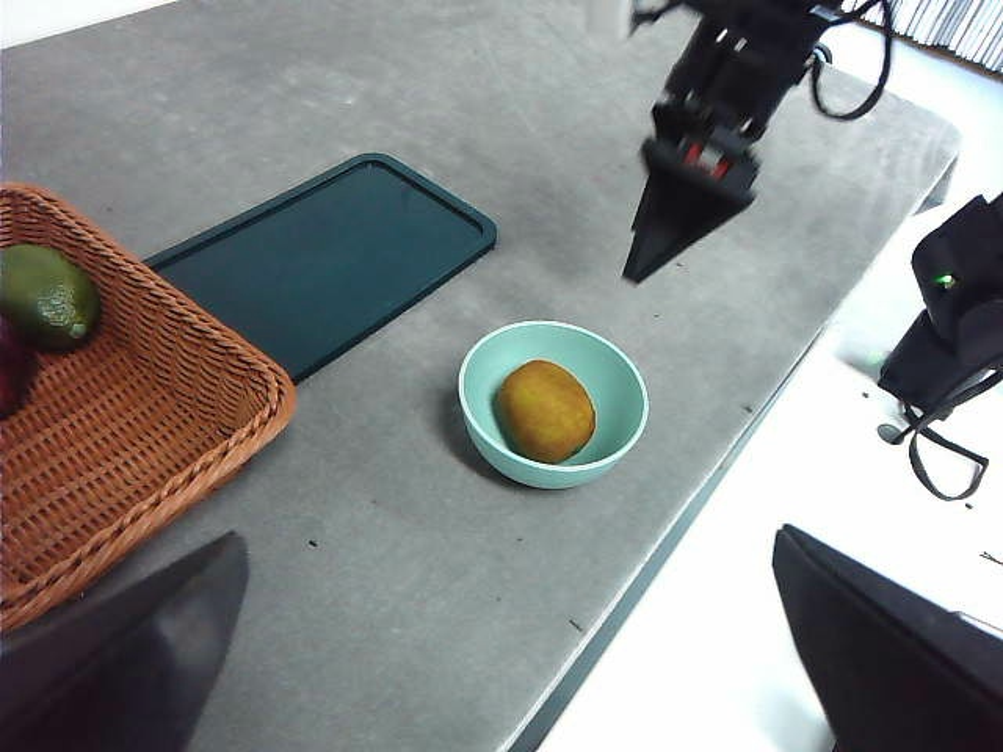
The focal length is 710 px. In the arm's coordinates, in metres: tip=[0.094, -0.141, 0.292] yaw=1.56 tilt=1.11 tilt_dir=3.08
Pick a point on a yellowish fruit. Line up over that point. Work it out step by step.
Yellowish fruit: at (544, 409)
Spot straight below the gripper: below the picture
Gap right in the picture ≈ 0.042 m
Gap up in the picture ≈ 0.227 m
Picture right, in the arm's axes = (cos(yaw), sin(yaw)) = (cos(1.56), sin(1.56)) = (0.011, 1.000)
Picture up, in the arm's axes = (-sin(yaw), cos(yaw)) = (-1.000, 0.011)
Move = gap right × picture right + gap up × picture up = 0.042 × (0.011, 1.000) + 0.227 × (-1.000, 0.011) = (-0.227, 0.044) m
New position = tip + move = (0.094, -0.141) + (-0.227, 0.044) = (-0.133, -0.097) m
Distance to move = √((-0.227)² + 0.044²) = 0.231 m
Lined up before the move (within 0.02 m)? 0.231 ≥ 0.02, so no
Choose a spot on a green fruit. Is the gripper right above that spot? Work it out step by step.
Green fruit: at (49, 296)
Spot straight below the gripper: below the picture
Gap right in the picture ≈ -0.262 m
Gap up in the picture ≈ 0.268 m
Picture right, in the arm's axes = (cos(yaw), sin(yaw)) = (cos(1.56), sin(1.56)) = (0.011, 1.000)
Picture up, in the arm's axes = (-sin(yaw), cos(yaw)) = (-1.000, 0.011)
Move = gap right × picture right + gap up × picture up = -0.262 × (0.011, 1.000) + 0.268 × (-1.000, 0.011) = (-0.271, -0.259) m
New position = tip + move = (0.094, -0.141) + (-0.271, -0.259) = (-0.177, -0.400) m
Distance to move = √((-0.271)² + (-0.259)²) = 0.375 m
Lined up (within 0.02 m)? 0.375 ≥ 0.02, so no
